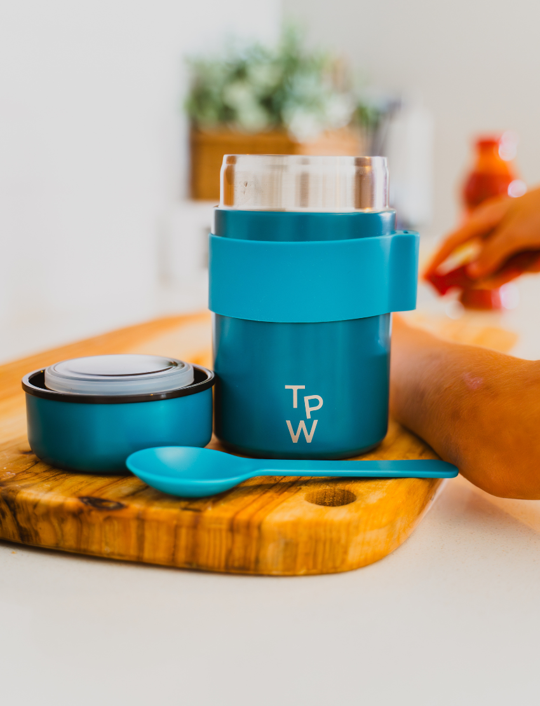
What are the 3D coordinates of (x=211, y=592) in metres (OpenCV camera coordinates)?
(-0.03, 0.11, 0.32)

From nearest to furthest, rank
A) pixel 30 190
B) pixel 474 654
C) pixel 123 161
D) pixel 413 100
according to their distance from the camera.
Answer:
pixel 474 654
pixel 30 190
pixel 123 161
pixel 413 100

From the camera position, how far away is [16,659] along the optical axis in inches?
10.5

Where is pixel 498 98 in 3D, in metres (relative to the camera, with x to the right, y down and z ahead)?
(0.79, -0.88, 2.36)

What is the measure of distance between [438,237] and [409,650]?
1.81 m

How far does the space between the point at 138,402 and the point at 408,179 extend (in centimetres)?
195

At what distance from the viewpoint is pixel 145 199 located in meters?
1.45

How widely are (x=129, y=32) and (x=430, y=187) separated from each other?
57.6 inches

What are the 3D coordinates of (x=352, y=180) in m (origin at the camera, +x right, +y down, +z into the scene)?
(0.05, -0.10, 0.39)

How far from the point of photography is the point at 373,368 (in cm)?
43

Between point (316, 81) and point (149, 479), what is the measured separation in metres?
1.48

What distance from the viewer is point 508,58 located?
2.32m

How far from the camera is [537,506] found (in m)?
0.42

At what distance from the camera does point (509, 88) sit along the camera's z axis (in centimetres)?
234

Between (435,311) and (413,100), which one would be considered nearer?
(435,311)

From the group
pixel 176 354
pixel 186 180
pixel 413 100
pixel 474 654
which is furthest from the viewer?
pixel 413 100

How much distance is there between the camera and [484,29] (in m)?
2.33

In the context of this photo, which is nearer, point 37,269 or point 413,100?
point 37,269

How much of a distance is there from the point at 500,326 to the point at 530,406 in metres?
0.70

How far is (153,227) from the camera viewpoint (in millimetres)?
1493

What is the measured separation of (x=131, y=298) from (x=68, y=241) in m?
0.19

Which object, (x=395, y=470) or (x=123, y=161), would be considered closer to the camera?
(x=395, y=470)

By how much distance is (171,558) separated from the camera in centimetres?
34
